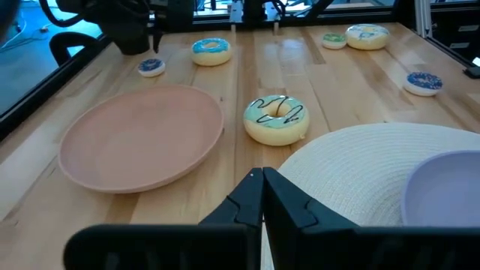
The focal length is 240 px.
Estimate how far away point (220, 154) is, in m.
0.30
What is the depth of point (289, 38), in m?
0.57
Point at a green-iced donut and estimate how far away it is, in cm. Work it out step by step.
Pixel: (277, 119)
Edges: (243, 120), (310, 120)
Size in pixels = 310 - 243 = 67 px
Actual size ≈ 8.2 cm
Depth = focal length × actual size / size in pixels = 240 × 8.2 / 67 = 29.4 cm
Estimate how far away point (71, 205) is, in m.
0.25
